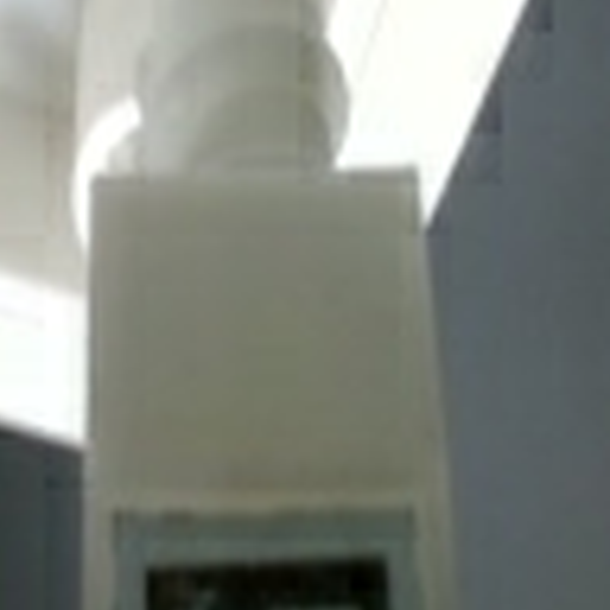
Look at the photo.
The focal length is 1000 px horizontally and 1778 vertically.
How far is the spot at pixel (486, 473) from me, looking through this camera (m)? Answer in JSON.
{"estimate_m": 0.278}
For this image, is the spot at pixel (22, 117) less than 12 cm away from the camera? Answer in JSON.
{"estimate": false}
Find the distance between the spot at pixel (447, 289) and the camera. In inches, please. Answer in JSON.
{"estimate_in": 9.5}
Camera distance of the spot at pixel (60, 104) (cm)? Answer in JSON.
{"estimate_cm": 20.0}
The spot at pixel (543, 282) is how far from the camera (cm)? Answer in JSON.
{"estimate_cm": 24.2}
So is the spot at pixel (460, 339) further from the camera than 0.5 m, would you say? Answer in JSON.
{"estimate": false}
